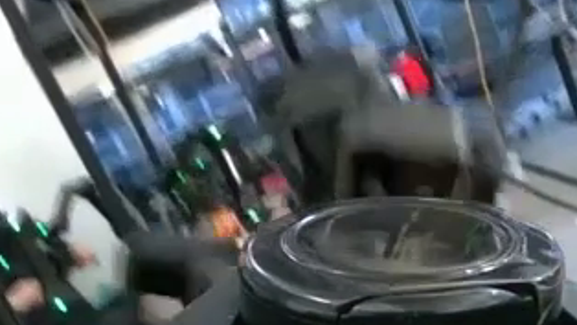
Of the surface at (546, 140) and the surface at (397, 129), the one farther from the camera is the surface at (546, 140).
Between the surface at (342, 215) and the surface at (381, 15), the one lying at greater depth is the surface at (381, 15).
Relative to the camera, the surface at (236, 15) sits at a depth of 4.5 m.
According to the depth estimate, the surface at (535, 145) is 4.6 m from the camera.
